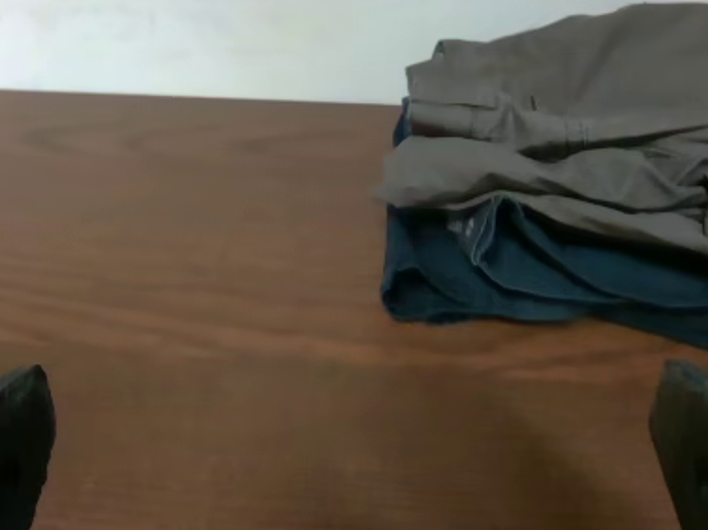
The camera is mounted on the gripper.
**Sideways distance, fingertips to the shorts at (635, 119)? (Unit: centimeters) Reply in plain English.**
The left/right gap between the gripper fingers and the shorts at (635, 119) measures 15.2 centimetres to the right.

**Estimate depth: the shorts at (635, 119). (Unit: centimeters) Reply in plain English.**
From the lens, the shorts at (635, 119) is about 32.3 centimetres away.

